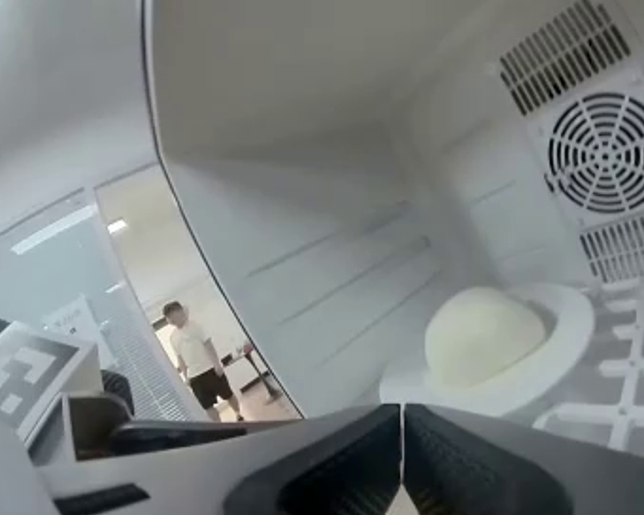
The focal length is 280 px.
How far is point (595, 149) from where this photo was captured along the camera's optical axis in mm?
122

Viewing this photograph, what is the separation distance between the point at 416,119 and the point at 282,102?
13.0cm

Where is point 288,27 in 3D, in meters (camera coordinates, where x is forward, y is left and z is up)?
(0.126, 0.023, 0.115)

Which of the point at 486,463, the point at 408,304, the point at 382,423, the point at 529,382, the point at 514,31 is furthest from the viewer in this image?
the point at 408,304

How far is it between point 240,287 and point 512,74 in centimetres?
24.6

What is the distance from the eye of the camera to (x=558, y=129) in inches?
5.53

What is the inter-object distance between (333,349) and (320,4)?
8.44 inches

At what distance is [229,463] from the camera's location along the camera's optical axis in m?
0.064

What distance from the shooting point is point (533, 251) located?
0.197 m

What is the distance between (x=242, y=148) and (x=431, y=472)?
0.738ft

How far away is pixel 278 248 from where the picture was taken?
21.6 cm

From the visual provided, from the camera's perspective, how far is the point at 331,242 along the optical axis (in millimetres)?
231

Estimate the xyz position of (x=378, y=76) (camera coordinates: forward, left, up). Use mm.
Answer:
(198, -37, 140)

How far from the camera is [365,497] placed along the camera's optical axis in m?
0.079

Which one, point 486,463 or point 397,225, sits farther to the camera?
point 397,225

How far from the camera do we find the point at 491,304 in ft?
0.469

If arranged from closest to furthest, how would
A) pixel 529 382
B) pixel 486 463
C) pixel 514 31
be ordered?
1. pixel 486 463
2. pixel 529 382
3. pixel 514 31

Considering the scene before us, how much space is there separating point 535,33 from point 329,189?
0.643ft

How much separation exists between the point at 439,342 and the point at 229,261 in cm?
15.0

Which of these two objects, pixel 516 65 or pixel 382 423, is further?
pixel 516 65

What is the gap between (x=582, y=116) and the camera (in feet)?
0.400

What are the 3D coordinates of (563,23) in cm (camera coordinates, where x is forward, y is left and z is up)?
(10.9, -14.0, 15.5)
